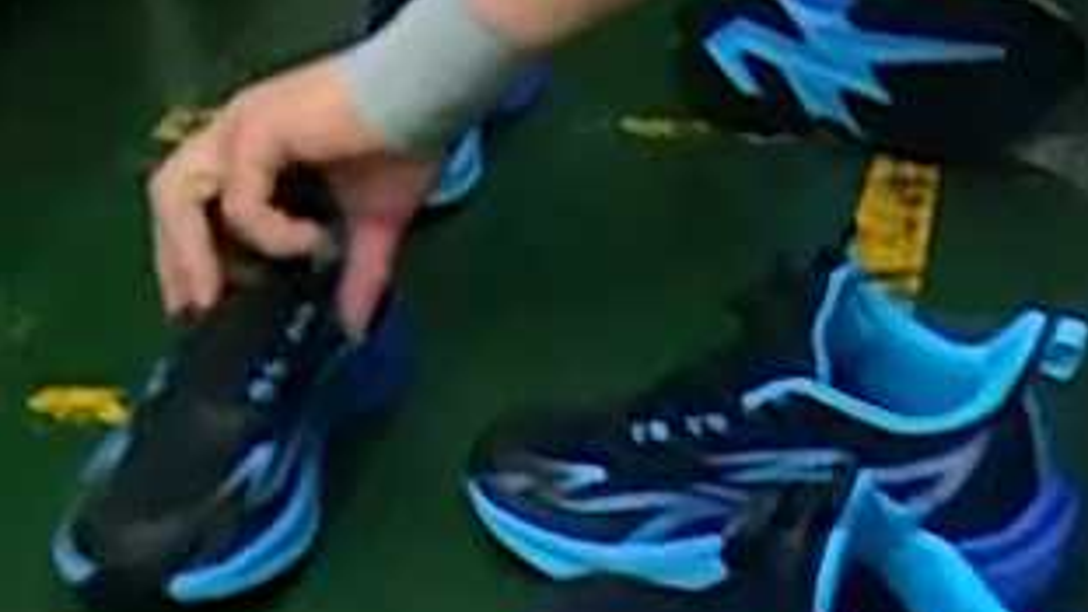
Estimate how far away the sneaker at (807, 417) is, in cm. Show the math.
Opposite edges: (464, 475), (1080, 509)
Physical size across the line of sight ≈ 23.3 cm
Apparent size = sqrt((1080 - 464)^2 + (509 - 475)^2) = 617 px
Focal length ≈ 2150 px
Depth = focal length * physical size / apparent size = 2150 * 23.3 / 617 = 81.2 cm
